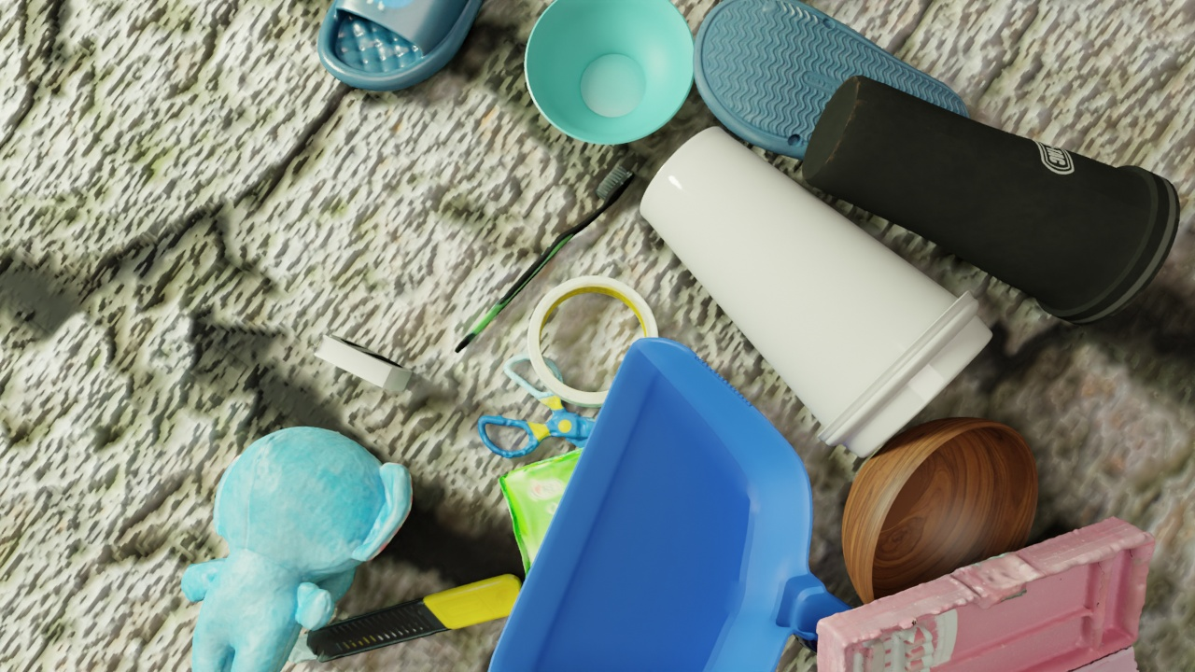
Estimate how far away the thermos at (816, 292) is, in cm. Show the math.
Edges: (676, 150), (929, 403)
Actual size parallel to the image plane ≈ 23.9 cm
Size in the image = √((929 - 676)² + (403 - 150)²) = 358 px
Focal length ≈ 860 px
Depth = focal length · actual size / size in the image = 860 · 23.9 / 358 = 57.4 cm
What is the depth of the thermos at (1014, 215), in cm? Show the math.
Edges: (807, 146), (1162, 265)
Actual size parallel to the image plane ≈ 24.1 cm
Size in the image = √((1162 - 807)² + (265 - 146)²) = 374 px
Depth = focal length · actual size / size in the image = 860 · 24.1 / 374 = 55.4 cm
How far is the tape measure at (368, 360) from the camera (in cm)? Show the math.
Edges: (320, 344), (407, 384)
Actual size parallel to the image plane ≈ 6.9 cm
Size in the image = √((407 - 320)² + (384 - 344)²) = 96 px
Depth = focal length · actual size / size in the image = 860 · 6.9 / 96 = 61.8 cm
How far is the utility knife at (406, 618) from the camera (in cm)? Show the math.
Edges: (292, 652), (518, 593)
Actual size parallel to the image plane ≈ 16.8 cm
Size in the image = √((518 - 292)² + (652 - 593)²) = 234 px
Depth = focal length · actual size / size in the image = 860 · 16.8 / 234 = 61.7 cm
